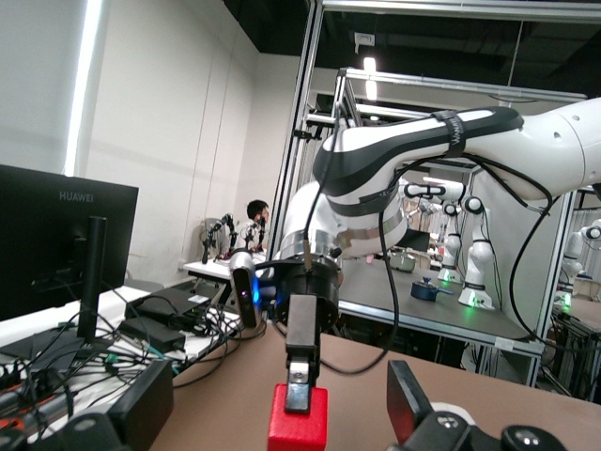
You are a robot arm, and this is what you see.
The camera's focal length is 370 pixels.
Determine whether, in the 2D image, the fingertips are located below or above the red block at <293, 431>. Above.
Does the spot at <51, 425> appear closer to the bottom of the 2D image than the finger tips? Yes.
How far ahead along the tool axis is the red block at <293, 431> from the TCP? Approximately 167 millimetres.
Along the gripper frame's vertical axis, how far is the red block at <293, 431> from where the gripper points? Down 144 millimetres.
